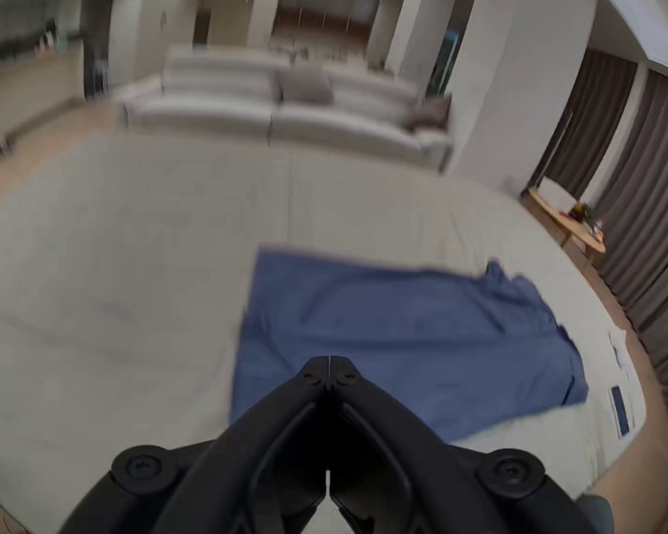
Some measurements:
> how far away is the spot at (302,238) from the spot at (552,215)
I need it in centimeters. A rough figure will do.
177 cm or so.
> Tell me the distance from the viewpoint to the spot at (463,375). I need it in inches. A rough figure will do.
About 15 in.
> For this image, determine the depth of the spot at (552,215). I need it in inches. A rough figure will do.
Around 54 in.
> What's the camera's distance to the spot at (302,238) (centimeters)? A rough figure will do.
Its depth is about 52 cm.
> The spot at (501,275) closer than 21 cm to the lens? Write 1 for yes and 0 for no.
0
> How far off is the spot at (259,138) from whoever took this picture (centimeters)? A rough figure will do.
The depth is 168 cm.
